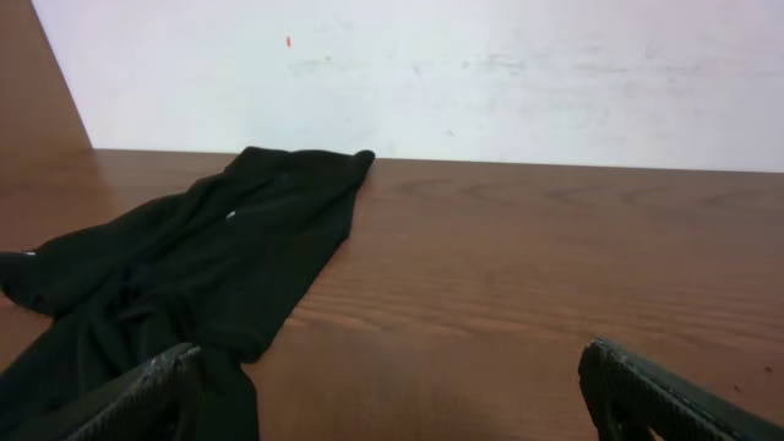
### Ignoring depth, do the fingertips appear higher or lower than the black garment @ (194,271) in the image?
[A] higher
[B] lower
[B] lower

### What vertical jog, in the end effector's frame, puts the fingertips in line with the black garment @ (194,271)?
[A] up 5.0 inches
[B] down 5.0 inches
[B] down 5.0 inches

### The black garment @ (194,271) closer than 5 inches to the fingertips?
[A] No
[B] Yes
[A] No

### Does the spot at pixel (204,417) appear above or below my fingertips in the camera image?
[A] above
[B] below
[B] below

